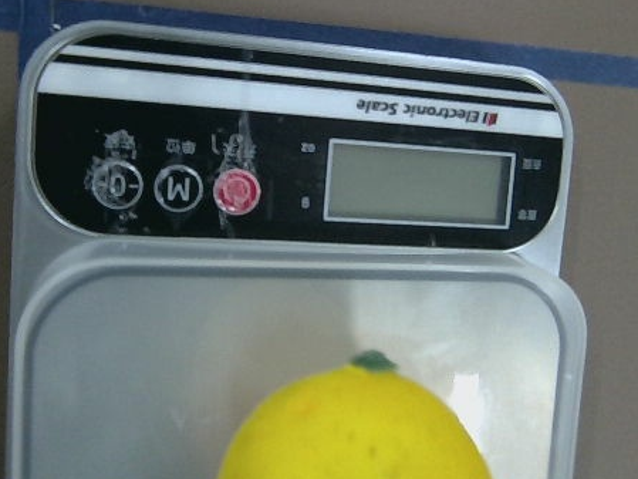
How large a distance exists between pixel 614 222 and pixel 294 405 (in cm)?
13.7

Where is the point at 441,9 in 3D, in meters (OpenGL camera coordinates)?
(0.039, 0.073, -0.207)

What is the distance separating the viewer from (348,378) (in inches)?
6.78

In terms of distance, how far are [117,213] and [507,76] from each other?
0.397 feet

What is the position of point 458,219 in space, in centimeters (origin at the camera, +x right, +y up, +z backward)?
(4.2, 0.6, -20.0)

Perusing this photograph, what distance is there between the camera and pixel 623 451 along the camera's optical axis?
247 mm

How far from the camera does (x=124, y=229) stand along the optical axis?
17.6cm

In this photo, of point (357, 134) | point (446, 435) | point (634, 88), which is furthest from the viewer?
point (634, 88)

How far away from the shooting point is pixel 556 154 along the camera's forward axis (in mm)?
205

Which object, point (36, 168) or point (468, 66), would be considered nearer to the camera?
point (36, 168)

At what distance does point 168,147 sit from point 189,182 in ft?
0.04

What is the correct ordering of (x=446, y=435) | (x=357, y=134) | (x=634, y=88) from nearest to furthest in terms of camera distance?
1. (x=446, y=435)
2. (x=357, y=134)
3. (x=634, y=88)

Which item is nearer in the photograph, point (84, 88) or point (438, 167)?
point (84, 88)

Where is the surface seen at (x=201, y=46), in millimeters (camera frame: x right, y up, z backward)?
(-32, 52, -174)

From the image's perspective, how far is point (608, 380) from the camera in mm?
241

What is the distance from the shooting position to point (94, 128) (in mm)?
170

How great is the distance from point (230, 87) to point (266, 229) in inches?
1.59

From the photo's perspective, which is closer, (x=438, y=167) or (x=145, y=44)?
(x=145, y=44)

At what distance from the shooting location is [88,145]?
170 millimetres

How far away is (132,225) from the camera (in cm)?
17.6

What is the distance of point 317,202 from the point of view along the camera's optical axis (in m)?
0.19

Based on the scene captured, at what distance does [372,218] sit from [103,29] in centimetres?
9.0
